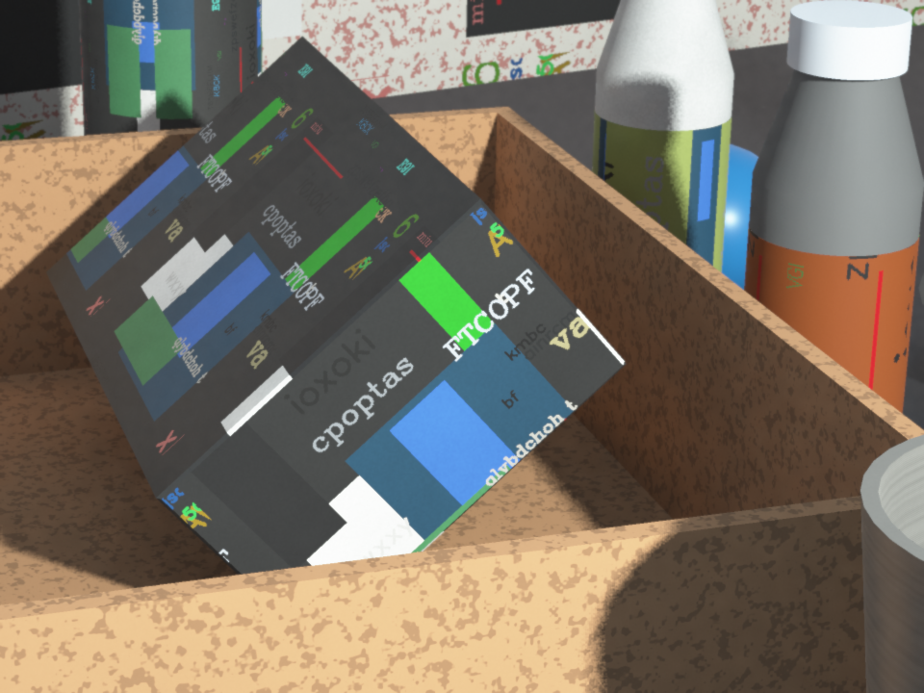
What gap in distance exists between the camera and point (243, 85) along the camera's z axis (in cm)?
76.5

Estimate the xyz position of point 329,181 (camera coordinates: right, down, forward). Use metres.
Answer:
(-0.033, -0.041, 0.583)

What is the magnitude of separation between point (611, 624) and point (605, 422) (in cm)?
21.5

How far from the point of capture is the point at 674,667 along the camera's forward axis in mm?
459

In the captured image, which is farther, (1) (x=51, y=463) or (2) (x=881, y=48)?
(1) (x=51, y=463)

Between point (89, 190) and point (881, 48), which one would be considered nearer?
point (881, 48)

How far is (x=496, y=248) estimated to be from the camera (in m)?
0.53

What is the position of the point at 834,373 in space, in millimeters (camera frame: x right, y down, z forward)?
(84, 6, 527)

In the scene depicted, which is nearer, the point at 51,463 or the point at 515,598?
the point at 515,598

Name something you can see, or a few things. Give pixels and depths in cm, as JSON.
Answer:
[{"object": "box", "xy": [321, 329], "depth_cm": 53.0}]

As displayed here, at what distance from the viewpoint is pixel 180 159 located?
25.92 inches

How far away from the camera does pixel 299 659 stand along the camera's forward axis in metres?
0.43

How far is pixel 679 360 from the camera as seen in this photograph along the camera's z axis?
0.61 m

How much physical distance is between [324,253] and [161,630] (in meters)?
0.15

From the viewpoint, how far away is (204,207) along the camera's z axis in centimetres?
62.3

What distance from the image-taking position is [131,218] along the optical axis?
651 millimetres

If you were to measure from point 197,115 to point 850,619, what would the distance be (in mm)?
356

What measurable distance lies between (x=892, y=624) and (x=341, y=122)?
0.863 ft
